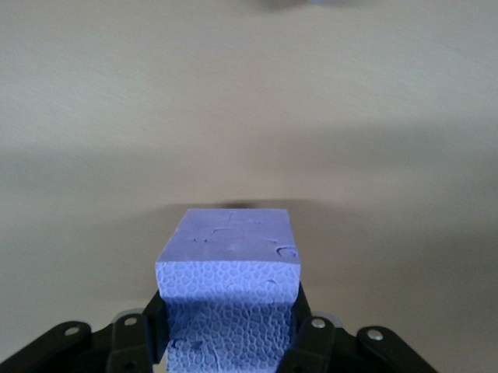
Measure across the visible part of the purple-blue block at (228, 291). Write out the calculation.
Real size ≈ 5.9 cm
Edge pixels: (159, 291), (297, 291)
Size in the image = 297 - 159 = 138 px
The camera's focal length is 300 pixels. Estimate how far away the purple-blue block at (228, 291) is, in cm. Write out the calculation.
Depth = focal length * real size / size in the image = 300 * 5.9 / 138 = 12.8 cm
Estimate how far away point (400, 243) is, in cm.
22.5
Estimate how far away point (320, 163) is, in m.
0.211
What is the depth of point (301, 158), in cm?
21.0
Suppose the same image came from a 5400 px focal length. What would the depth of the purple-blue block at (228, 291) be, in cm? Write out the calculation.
Depth = focal length * real size / size in the image = 5400 * 5.9 / 138 = 230.9 cm
